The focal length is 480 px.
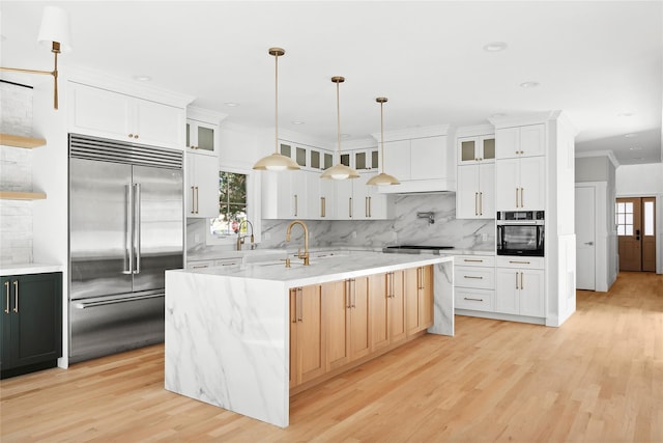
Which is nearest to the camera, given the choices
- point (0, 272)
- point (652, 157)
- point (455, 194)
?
point (0, 272)

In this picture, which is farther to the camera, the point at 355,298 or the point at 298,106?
the point at 298,106

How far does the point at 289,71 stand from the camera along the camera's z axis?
171 inches

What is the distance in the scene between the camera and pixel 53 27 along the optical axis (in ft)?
6.41

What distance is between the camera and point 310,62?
13.6 feet

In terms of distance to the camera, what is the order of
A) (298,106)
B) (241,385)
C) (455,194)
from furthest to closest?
(455,194) → (298,106) → (241,385)

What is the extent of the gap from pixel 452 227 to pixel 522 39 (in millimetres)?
4046

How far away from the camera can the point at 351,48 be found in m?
3.80

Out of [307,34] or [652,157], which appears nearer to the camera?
[307,34]

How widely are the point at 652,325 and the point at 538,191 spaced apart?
2.20m

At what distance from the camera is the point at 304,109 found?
19.0 feet

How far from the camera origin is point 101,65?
13.7ft

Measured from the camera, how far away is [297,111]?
5887 millimetres

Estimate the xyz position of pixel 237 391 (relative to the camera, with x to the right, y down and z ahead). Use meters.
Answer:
(-0.63, 1.14, 3.26)

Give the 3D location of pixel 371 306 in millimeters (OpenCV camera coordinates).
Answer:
(353, 751, 4289)

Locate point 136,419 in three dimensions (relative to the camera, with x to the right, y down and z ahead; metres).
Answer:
(-1.27, 1.28, 3.15)

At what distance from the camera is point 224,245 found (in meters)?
6.50

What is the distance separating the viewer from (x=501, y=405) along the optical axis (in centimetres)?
340

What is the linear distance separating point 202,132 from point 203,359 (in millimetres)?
3235

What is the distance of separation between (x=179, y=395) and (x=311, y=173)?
15.0 feet

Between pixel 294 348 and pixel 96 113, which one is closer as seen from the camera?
pixel 294 348

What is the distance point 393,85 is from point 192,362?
3160mm

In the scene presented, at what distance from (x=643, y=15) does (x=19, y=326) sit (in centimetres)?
525
